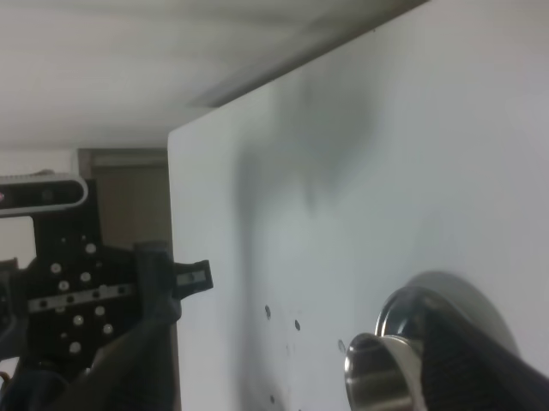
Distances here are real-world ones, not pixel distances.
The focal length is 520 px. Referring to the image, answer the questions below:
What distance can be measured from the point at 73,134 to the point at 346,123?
0.558 m

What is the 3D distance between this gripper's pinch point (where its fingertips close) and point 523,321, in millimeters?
167

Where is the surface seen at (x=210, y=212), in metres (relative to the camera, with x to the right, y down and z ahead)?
(-0.090, 0.009, 0.713)

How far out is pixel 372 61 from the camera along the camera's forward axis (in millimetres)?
361

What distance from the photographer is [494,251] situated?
260mm

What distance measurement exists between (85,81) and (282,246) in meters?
0.258

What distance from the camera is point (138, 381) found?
3.69 inches

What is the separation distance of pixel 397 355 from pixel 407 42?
188 mm

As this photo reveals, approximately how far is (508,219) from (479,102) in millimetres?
63

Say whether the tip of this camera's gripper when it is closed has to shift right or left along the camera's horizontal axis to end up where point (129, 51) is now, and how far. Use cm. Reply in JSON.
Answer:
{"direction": "left", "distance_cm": 12.7}

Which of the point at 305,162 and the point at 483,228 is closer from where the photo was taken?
the point at 483,228

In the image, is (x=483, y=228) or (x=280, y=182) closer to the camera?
(x=483, y=228)

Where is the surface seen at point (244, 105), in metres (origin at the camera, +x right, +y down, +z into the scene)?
(-0.037, -0.114, 0.590)

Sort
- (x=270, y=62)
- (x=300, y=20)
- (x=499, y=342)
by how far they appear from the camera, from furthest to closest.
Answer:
(x=270, y=62) → (x=300, y=20) → (x=499, y=342)

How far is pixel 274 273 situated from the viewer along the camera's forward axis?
510 mm

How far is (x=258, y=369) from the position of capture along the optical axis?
1.791ft

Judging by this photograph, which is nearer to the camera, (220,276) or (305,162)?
(305,162)

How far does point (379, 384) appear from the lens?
0.287 meters

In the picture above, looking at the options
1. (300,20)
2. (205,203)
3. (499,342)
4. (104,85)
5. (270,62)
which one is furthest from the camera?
(205,203)

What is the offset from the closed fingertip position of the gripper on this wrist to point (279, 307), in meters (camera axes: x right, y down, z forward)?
(0.000, 0.068, 0.380)

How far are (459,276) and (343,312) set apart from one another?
0.423 ft

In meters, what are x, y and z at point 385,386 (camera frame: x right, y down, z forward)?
(0.059, 0.098, 0.285)

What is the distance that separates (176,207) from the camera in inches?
35.73

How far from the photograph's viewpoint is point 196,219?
78.5cm

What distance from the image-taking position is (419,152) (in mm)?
312

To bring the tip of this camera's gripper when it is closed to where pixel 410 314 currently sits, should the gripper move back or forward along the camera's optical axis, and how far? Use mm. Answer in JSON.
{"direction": "forward", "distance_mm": 163}

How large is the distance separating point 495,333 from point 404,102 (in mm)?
147
